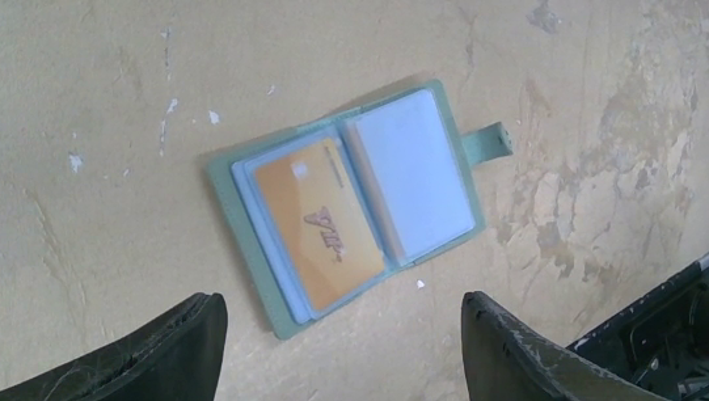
Which of these two is further from the camera: pixel column 429, row 307, pixel column 658, row 228?

Pixel column 658, row 228

Tell me how far into the scene pixel column 123, row 156 sits, measured from the camera.

Approx. 11.0 inches

Tell me whether pixel column 638, row 180 is closer to the camera than pixel column 233, row 340. Yes or no?

No

Camera distance of pixel column 350, row 185?

Approx. 12.8 inches

Compute the norm of the vector from pixel column 429, row 307 to pixel column 350, row 185.

Approx. 4.0 inches

At what distance from the camera does pixel column 430, row 313 appear?

Approx. 14.4 inches

